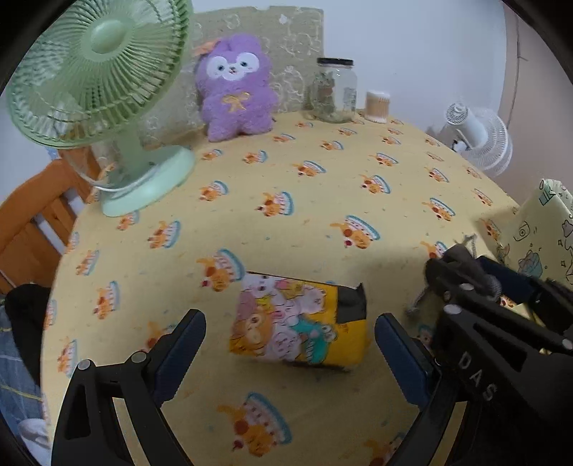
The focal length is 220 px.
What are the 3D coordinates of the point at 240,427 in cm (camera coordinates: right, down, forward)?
(-2.7, 10.0, 9.3)

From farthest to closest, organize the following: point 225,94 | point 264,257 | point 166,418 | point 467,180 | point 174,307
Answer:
point 225,94, point 467,180, point 264,257, point 174,307, point 166,418

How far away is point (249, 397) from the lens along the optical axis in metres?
0.10

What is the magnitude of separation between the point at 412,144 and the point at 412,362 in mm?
393

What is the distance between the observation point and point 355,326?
0.351 ft

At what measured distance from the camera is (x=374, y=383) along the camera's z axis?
106mm

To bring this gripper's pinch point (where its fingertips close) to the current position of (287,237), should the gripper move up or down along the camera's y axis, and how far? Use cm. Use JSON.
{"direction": "up", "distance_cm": 4.5}

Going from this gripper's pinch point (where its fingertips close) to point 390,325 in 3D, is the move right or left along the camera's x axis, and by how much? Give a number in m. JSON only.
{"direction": "right", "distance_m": 0.047}

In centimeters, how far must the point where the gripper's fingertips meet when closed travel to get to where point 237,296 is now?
4.0

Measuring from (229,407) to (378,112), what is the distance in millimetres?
545

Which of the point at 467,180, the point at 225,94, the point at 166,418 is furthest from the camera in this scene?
the point at 225,94

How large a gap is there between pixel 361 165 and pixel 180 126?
377mm

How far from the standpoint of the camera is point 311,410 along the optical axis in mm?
99

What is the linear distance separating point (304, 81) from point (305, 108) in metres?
0.07

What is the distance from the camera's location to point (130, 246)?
18.7 cm

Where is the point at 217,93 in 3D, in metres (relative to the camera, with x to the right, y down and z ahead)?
(-0.118, -0.262, 0.285)

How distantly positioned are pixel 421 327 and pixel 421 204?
14.4 centimetres

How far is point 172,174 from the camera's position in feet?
0.84

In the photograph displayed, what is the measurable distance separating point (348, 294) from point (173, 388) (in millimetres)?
102

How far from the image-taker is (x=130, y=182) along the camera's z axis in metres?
0.23

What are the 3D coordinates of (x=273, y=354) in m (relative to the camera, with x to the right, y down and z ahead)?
(-0.008, 0.052, 0.102)

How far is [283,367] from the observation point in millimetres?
117

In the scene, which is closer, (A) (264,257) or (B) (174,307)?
(B) (174,307)

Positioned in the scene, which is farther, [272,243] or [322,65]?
[322,65]

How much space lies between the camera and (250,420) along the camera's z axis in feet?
0.31

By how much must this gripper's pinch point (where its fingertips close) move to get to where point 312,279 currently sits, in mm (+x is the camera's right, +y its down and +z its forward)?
(17, -14, 26)

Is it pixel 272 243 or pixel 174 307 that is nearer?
pixel 174 307
